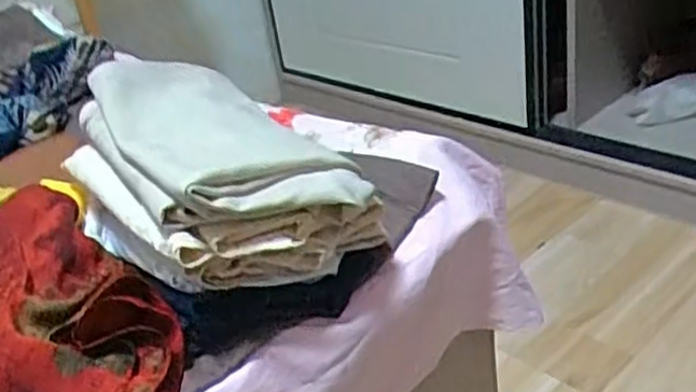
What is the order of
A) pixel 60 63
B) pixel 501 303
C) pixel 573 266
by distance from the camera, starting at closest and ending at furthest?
pixel 501 303
pixel 60 63
pixel 573 266

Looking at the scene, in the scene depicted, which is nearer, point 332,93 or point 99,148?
point 99,148

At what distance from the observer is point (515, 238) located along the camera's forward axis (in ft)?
5.23

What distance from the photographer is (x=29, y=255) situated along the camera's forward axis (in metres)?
0.62

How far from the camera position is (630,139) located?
1.71 meters

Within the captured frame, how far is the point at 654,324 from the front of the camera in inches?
48.70

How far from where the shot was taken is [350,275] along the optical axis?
1.985 feet

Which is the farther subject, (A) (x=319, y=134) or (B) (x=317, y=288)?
(A) (x=319, y=134)

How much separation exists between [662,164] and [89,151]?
4.093 feet

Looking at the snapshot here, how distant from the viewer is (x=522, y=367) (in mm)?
1201

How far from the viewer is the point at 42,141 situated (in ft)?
3.33

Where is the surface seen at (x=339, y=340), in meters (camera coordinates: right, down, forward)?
(-0.007, 0.117, 0.594)

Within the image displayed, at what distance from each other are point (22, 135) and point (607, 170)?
45.72 inches

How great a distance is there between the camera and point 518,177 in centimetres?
173.2

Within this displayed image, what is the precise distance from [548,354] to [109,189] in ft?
2.77

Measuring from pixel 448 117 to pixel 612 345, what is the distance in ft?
2.96

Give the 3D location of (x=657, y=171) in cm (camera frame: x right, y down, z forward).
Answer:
(63.7, -5.0, 151.1)

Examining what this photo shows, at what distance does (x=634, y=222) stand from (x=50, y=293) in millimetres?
1239

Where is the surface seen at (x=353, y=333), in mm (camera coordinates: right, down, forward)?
(5, 112, 599)

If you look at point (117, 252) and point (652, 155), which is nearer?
point (117, 252)

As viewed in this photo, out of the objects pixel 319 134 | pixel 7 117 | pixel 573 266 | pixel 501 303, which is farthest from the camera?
pixel 573 266

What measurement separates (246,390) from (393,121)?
1712 mm

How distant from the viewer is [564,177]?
5.576 ft
